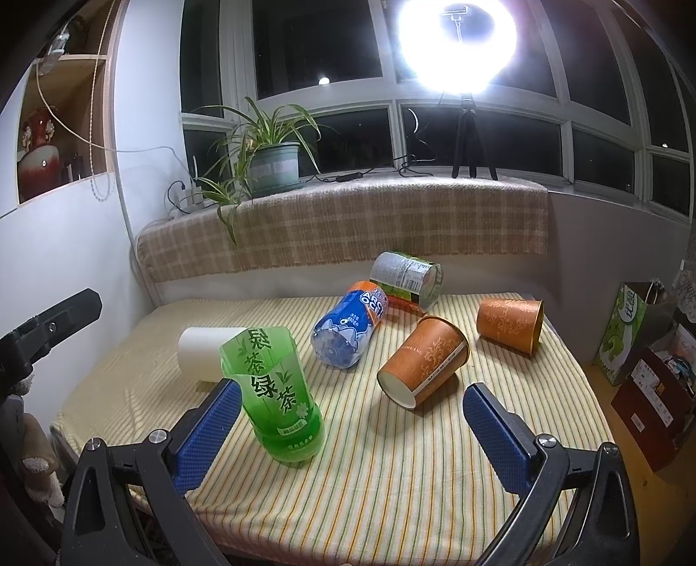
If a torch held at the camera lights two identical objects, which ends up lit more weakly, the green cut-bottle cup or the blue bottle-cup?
the blue bottle-cup
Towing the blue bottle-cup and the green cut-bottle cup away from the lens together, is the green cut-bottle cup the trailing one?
yes
